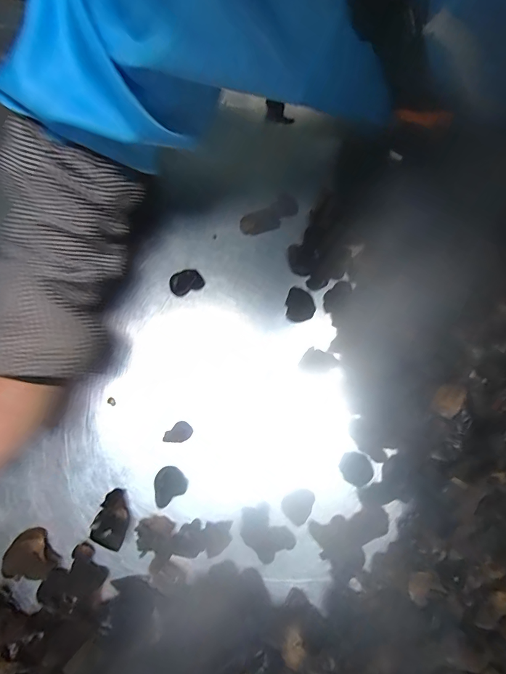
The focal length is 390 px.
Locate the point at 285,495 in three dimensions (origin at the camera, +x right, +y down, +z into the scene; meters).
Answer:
(0.033, 0.161, 0.401)

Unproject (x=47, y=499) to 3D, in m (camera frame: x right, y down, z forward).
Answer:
(-0.205, 0.162, 0.390)

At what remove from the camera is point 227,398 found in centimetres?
42.2

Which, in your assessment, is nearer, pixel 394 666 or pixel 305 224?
pixel 394 666

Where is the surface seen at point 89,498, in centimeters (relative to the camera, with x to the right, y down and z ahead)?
(-16.3, 16.1, 39.1)

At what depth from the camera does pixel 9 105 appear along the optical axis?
0.903 feet

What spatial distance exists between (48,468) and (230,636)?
23.4cm

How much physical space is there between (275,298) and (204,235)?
0.350 ft

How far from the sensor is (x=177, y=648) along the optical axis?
347 mm

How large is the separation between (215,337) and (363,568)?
271 mm

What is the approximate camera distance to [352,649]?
1.136 ft

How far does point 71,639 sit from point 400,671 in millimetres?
285

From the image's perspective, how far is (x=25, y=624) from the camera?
0.354 metres

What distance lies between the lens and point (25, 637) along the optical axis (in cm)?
34.8

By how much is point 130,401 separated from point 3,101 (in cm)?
27.6

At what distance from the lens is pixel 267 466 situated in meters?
0.410

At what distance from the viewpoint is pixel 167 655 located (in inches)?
13.50

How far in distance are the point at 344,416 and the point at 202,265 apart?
0.721ft

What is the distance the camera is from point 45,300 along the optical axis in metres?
0.353

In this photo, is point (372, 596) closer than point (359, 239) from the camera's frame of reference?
Yes
